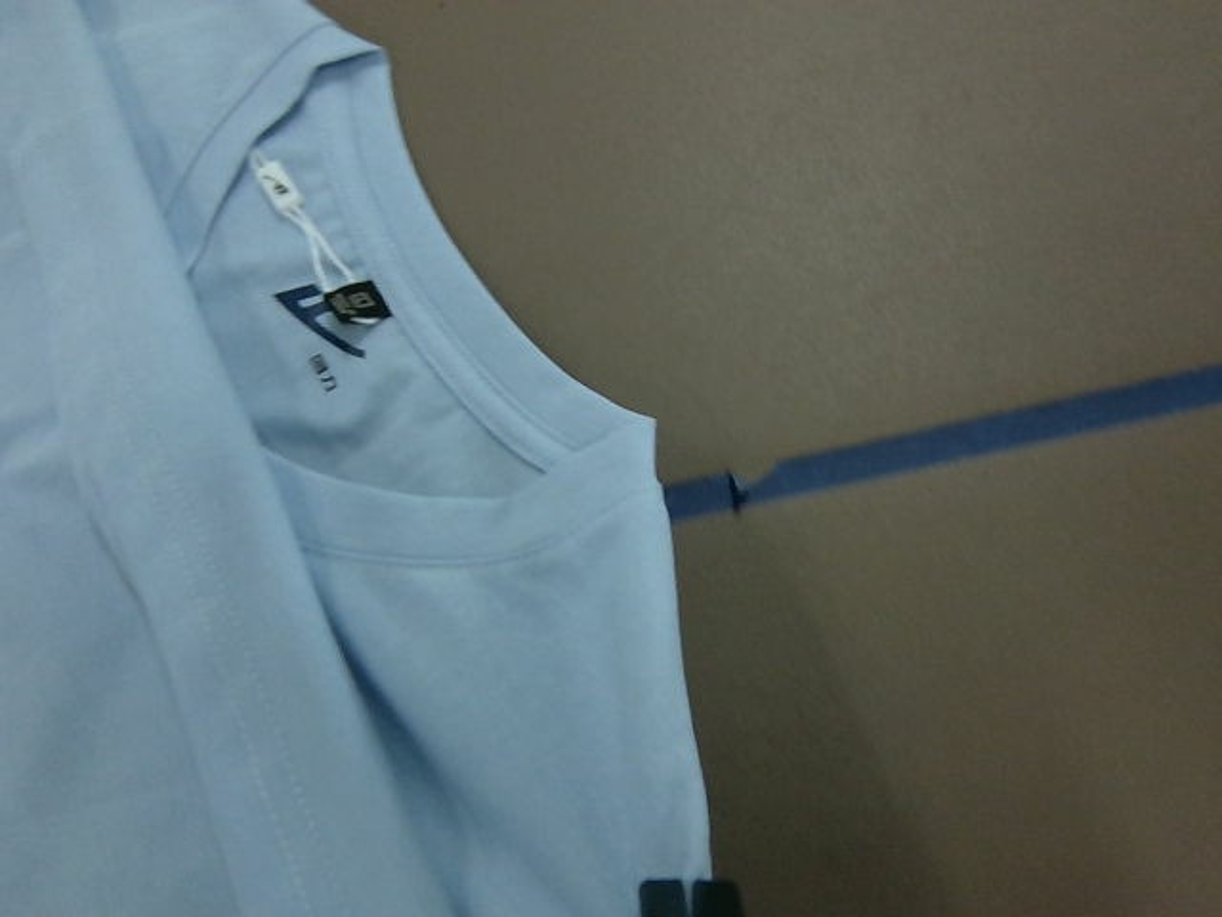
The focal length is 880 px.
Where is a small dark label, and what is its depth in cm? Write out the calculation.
Position in the image: (358, 300)
Edges: (334, 313), (381, 295)
Span in the image = √((381 - 334)² + (313 - 295)²) = 50 px
Actual span ≈ 1.4 cm
Distance from the camera = focal length × actual span / span in the image = 880 × 1.4 / 50 = 24.6 cm
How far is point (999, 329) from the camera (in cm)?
22.4
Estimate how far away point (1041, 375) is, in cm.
21.8
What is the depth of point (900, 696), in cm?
19.7
